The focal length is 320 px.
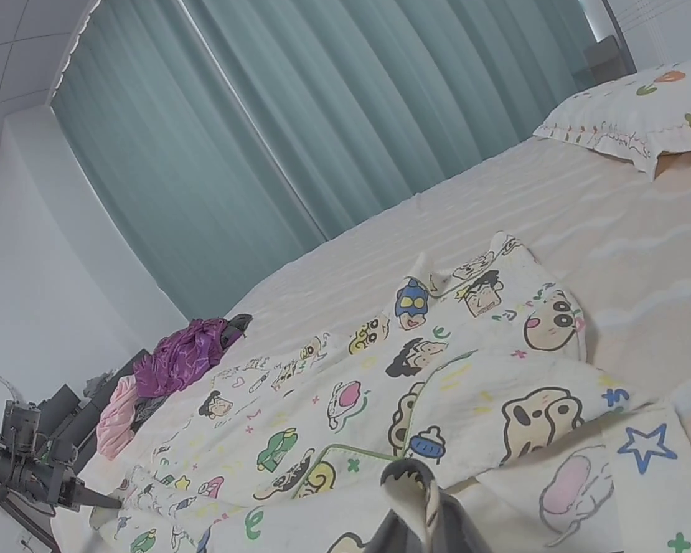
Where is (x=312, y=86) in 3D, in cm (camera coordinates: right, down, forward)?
(-19.4, -94.3, 154.2)

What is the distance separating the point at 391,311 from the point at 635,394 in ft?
0.751

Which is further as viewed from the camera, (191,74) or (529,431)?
(191,74)

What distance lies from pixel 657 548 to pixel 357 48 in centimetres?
177.0

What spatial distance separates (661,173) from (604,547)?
0.402 metres

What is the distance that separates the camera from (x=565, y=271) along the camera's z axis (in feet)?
0.726

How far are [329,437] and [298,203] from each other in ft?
5.677

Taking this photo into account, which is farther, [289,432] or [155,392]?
[155,392]

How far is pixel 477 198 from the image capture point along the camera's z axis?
2.062 ft

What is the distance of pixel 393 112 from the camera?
145.9 centimetres

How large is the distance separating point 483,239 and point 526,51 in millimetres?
1354

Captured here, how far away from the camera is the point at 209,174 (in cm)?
196.0

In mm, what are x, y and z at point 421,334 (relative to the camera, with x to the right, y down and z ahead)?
(63, 49, 264)

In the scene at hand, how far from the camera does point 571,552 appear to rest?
6.7 centimetres

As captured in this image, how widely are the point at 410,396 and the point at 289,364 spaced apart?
0.251 meters

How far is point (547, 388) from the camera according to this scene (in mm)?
121

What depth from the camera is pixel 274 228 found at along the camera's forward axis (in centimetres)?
196.1

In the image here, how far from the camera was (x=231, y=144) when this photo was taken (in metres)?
1.828

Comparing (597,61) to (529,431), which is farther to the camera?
(597,61)

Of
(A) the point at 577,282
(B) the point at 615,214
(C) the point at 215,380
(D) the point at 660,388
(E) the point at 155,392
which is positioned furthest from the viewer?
(E) the point at 155,392

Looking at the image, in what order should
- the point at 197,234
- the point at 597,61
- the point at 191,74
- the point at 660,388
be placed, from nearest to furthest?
the point at 660,388 → the point at 597,61 → the point at 191,74 → the point at 197,234

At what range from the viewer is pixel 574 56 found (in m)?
1.077

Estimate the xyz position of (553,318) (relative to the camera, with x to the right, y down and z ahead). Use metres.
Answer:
(0.117, 0.021, 0.156)
